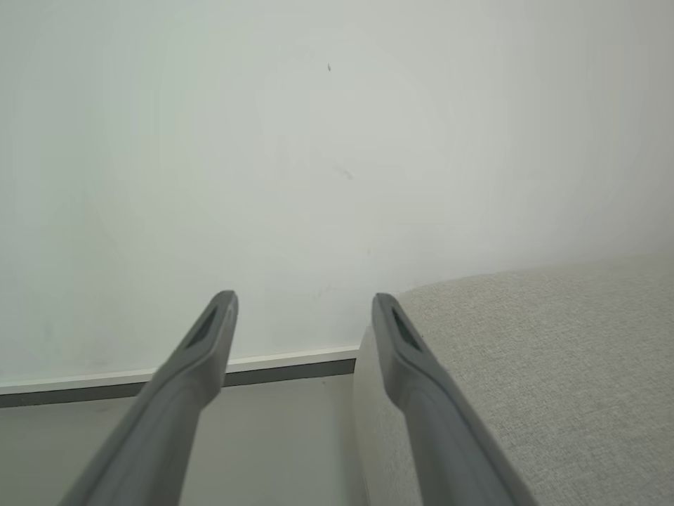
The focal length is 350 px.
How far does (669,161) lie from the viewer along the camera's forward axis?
61.3cm

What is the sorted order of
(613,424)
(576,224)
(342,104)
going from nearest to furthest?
(613,424) → (342,104) → (576,224)

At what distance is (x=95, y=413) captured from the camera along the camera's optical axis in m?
0.63

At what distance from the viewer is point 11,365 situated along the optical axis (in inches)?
24.16

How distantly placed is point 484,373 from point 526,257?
468 millimetres

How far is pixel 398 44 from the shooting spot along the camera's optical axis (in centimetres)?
49.0

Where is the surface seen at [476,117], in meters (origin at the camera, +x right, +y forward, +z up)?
(0.216, 0.547, 0.212)

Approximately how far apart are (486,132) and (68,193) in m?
0.68

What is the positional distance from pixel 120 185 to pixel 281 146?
0.869ft

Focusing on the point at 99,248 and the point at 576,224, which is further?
the point at 576,224

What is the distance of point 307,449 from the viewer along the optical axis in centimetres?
56.0

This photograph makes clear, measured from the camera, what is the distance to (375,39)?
483 mm

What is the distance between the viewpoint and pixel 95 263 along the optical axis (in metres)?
0.56

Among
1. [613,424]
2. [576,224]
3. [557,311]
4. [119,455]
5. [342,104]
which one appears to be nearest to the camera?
[119,455]

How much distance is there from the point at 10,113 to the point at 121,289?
1.044 ft

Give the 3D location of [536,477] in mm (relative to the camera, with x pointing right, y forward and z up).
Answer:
(117, 205, -132)

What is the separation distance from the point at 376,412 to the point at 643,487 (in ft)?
0.63

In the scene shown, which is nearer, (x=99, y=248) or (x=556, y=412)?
(x=556, y=412)

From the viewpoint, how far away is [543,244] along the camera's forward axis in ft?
2.18

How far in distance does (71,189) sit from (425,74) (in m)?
0.57

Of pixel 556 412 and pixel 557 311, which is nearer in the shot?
pixel 556 412

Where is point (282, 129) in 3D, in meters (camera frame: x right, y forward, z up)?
(-0.084, 0.515, 0.188)

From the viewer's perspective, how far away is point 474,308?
13.74 inches
